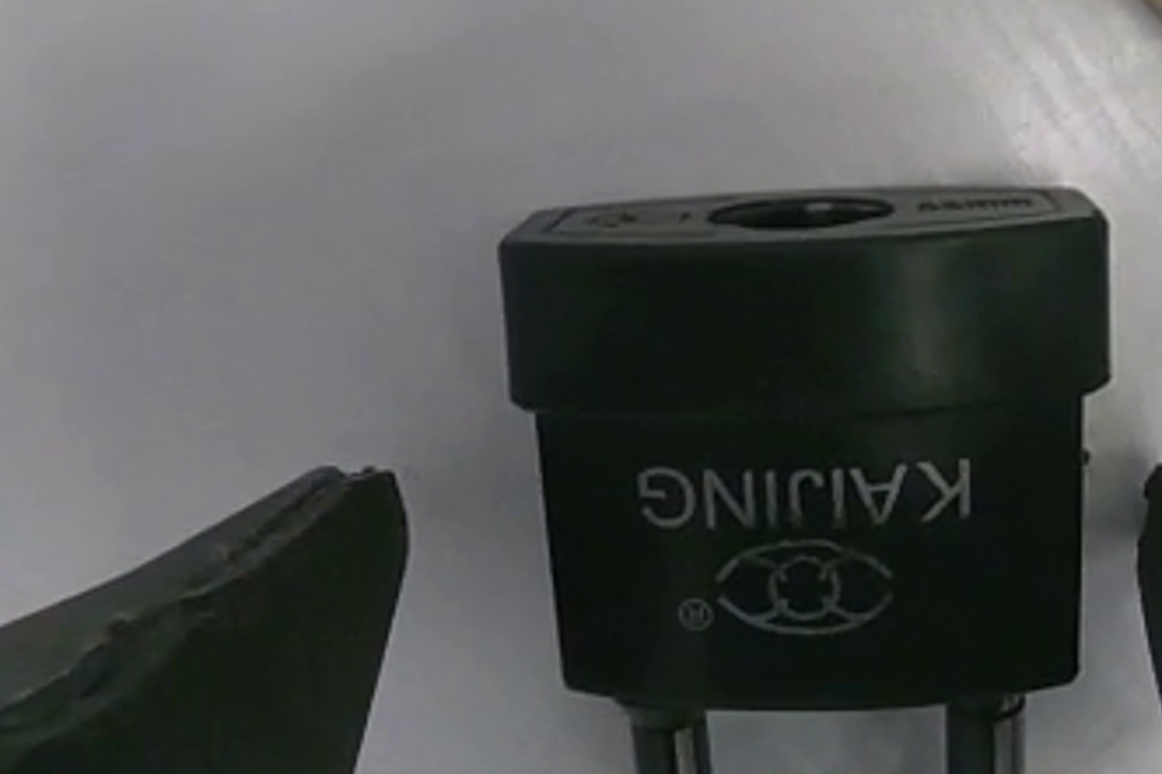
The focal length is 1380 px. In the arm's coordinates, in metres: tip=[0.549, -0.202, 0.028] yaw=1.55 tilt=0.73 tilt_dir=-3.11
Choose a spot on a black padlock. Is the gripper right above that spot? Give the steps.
Black padlock: at (810, 404)
Where the gripper would land: (761, 499)
Offset right in the picture ≈ 0.007 m
Offset up in the picture ≈ 0.016 m
Picture right, in the arm's axes = (cos(yaw), sin(yaw)) = (cos(1.55), sin(1.55)) = (0.021, 1.000)
Picture up, in the arm's axes = (-sin(yaw), cos(yaw)) = (-1.000, 0.021)
Move = offset right × picture right + offset up × picture up = 0.007 × (0.021, 1.000) + 0.016 × (-1.000, 0.021) = (-0.016, 0.007) m
New position = tip + move = (0.549, -0.202) + (-0.016, 0.007) = (0.533, -0.195) m
Length of the move = √((-0.016)² + 0.007²) = 0.017 m
Lined up (within 0.02 m)? 0.017 < 0.02, so yes
